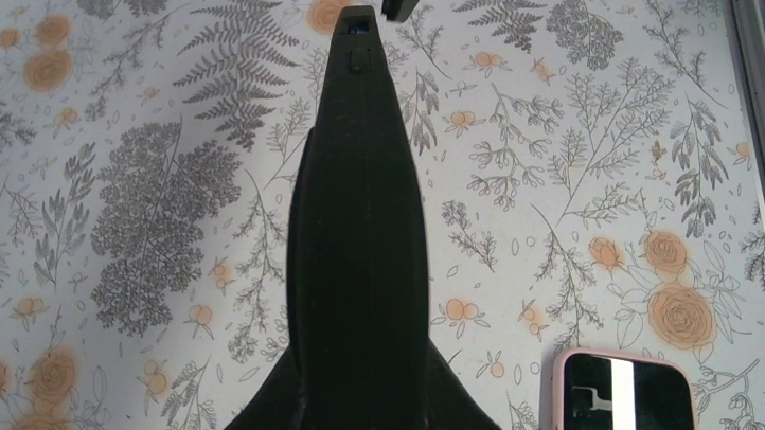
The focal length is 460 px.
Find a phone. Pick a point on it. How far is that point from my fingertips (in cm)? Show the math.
Where the fingertips would meet: at (361, 340), depth: about 9.5 cm
Phone: at (620, 392), depth: about 26.0 cm
Forward = object depth - fingertip depth = 26.0 - 9.5 = 16.5 cm
Right of the fingertips: about 15.2 cm
Down from the fingertips: about 9.0 cm
Straight-line distance = sqrt(forward^2 + right^2 + down^2) = sqrt(16.5^2 + 15.2^2 + 9.0^2) = 24.2 cm
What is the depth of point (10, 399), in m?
0.28
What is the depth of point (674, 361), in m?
0.28
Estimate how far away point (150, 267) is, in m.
0.31
